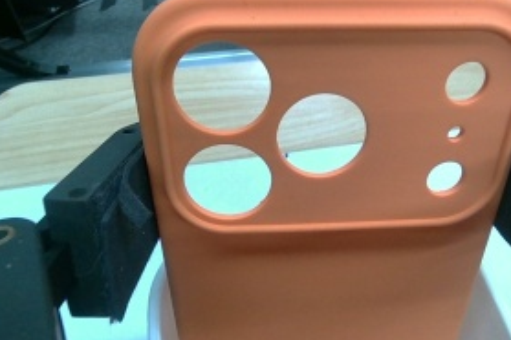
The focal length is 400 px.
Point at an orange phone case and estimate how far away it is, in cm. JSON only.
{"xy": [334, 273], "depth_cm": 9.1}
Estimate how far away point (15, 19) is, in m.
1.078
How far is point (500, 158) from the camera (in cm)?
8.2
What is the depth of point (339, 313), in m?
0.096
